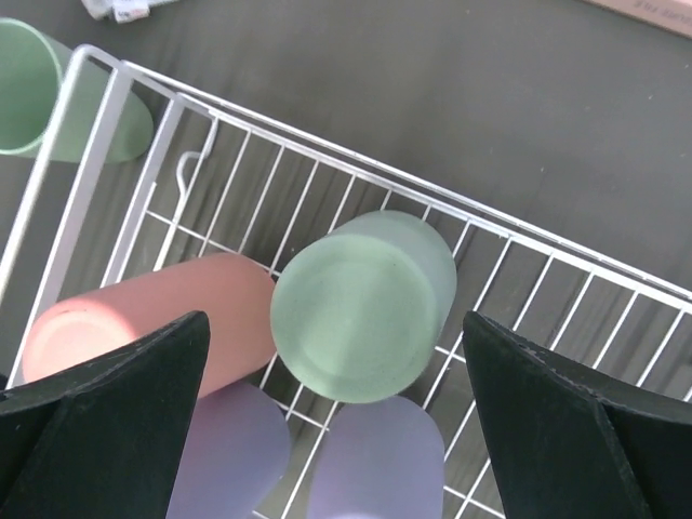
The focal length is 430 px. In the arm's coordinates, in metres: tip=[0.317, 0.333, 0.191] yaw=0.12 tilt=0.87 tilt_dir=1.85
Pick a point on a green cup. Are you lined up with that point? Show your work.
Green cup: pixel (361, 302)
Where the gripper would land if lowered vertically: (335, 320)
Error right in the picture ≈ 0.009 m
Error up in the picture ≈ 0.007 m
Picture right, in the arm's axes = (cos(yaw), sin(yaw)) = (cos(0.12), sin(0.12)) = (0.993, 0.120)
Picture up, in the arm's axes = (-sin(yaw), cos(yaw)) = (-0.120, 0.993)
Move = error right × picture right + error up × picture up = 0.009 × (0.993, 0.120) + 0.007 × (-0.120, 0.993) = (0.008, 0.008) m
New position = tip + move = (0.317, 0.333) + (0.008, 0.008) = (0.325, 0.341) m
Length of the move = √(0.008² + 0.008²) = 0.011 m
Lined up (within 0.02 m)? 0.011 < 0.02, so yes
